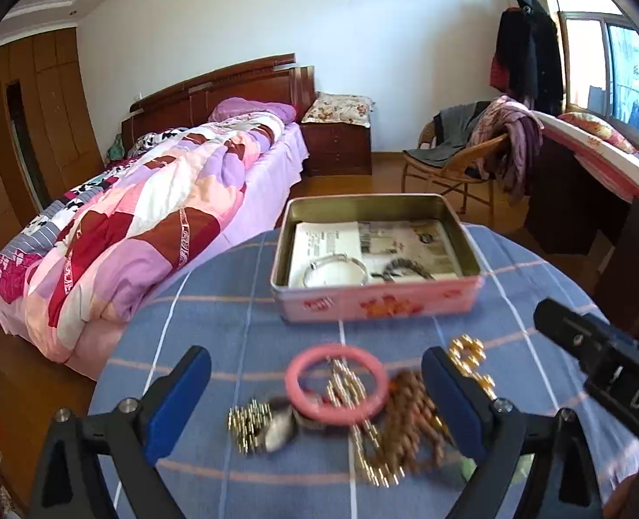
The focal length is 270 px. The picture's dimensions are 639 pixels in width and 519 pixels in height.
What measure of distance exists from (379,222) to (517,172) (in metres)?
0.891

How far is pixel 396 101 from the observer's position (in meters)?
1.958

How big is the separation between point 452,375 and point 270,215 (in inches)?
46.72

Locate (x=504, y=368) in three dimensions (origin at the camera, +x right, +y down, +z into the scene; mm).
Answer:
(165, 93, 182)

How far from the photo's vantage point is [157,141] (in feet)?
5.612

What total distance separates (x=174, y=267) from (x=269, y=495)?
511 mm

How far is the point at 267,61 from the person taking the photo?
176.1 centimetres

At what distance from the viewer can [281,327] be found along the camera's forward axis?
249 mm

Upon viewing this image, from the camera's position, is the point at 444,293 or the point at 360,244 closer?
the point at 444,293

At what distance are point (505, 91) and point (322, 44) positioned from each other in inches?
60.75

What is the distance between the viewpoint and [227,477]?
13.8 centimetres

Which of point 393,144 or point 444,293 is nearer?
point 444,293

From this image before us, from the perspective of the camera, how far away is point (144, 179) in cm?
74.1

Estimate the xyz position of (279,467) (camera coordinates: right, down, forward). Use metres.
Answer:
(-0.028, 0.146, 0.146)

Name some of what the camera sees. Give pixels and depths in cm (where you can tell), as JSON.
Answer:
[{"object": "pink bangle", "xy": [336, 387]}, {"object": "silver bangle", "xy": [335, 273]}, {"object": "pink tin", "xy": [379, 304], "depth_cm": 23.3}]

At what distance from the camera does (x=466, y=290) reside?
0.719ft

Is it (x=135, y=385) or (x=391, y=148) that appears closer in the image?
(x=135, y=385)

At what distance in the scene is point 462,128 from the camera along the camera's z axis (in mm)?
1141
